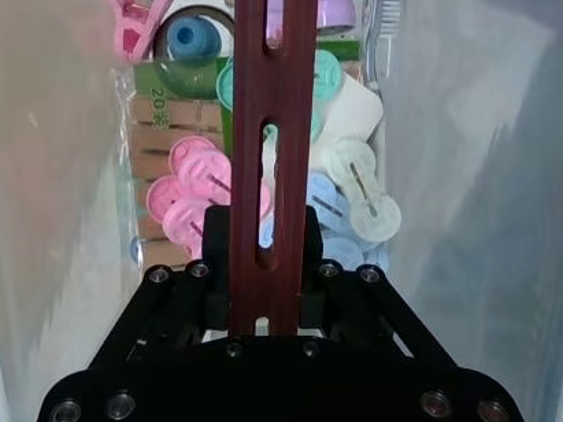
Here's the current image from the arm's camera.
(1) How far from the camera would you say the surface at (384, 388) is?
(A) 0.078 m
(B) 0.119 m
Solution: B
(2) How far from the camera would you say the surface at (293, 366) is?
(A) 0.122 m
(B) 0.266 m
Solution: A
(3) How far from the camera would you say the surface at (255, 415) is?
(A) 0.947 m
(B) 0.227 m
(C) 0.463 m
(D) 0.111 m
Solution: D
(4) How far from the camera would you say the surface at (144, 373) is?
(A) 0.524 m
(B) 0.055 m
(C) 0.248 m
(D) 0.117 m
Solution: D
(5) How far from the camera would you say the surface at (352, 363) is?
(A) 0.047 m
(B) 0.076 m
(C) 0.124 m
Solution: C
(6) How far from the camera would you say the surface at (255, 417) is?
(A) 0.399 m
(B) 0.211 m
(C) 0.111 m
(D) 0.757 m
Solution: C
